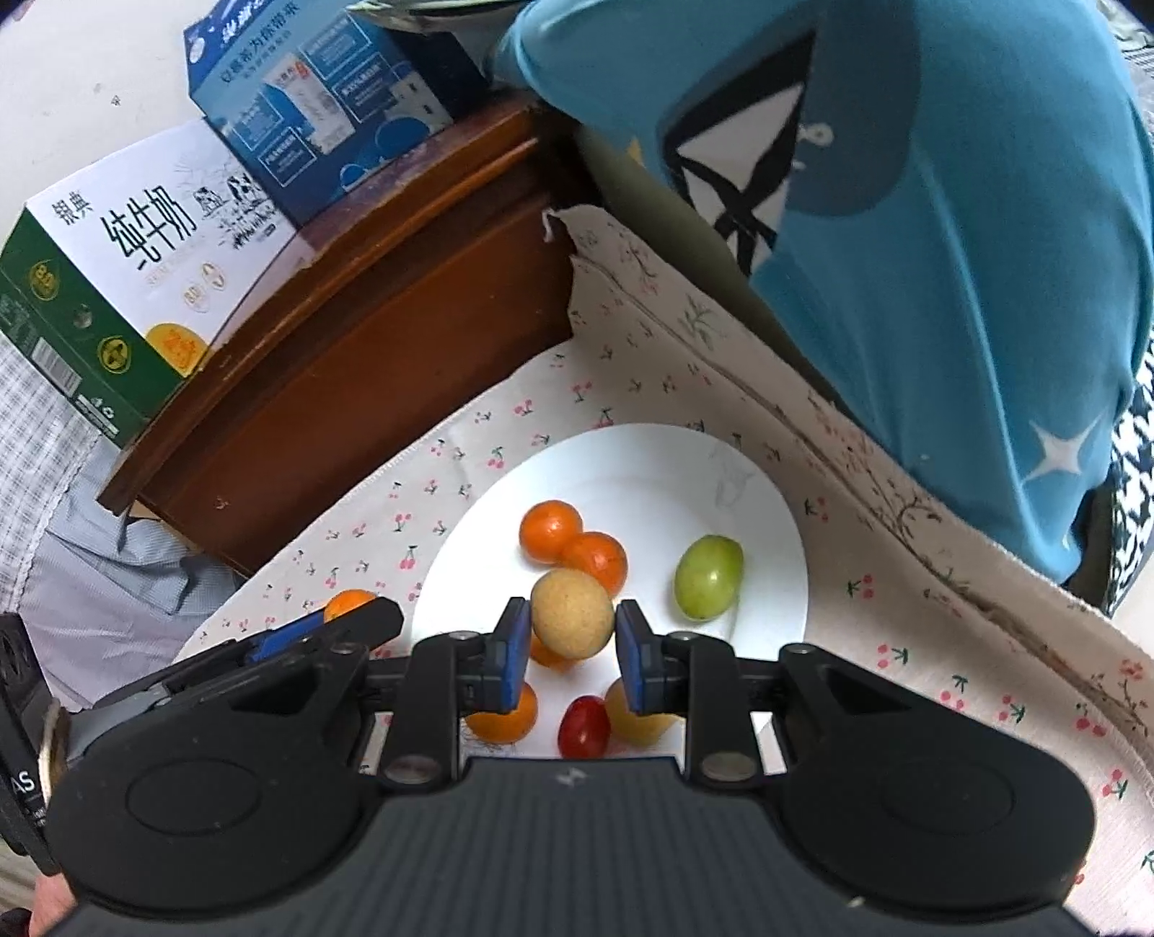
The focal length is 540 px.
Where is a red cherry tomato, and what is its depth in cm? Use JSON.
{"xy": [583, 736], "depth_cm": 19.8}
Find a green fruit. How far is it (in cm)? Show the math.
Location: (707, 580)
Edges: (696, 620), (720, 536)
Size in pixels = sqrt((720 - 696)^2 + (620 - 536)^2) = 87 px
Physical size: about 3.6 cm
Distance from the camera = focal length * physical size / size in pixels = 540 * 3.6 / 87 = 22.3 cm
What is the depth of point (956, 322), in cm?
8.3
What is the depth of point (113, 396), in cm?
29.7
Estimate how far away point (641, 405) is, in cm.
32.0
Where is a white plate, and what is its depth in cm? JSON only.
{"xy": [650, 486], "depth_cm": 27.3}
